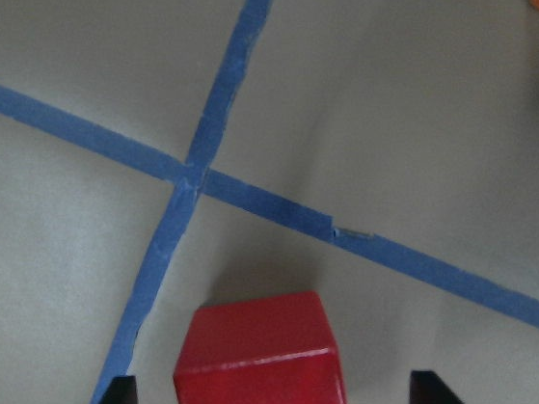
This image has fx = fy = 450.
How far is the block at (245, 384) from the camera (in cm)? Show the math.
Actual size ≈ 4.8 cm
Opposite edges: (177, 395), (340, 370)
Size in pixels = √((340 − 177)² + (395 − 370)²) = 165 px
Distance from the camera = focal length × actual size ÷ size in pixels = 450 × 4.8 ÷ 165 = 13.1 cm
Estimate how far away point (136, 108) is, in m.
0.163
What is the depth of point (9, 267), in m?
0.178
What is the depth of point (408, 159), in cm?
16.1
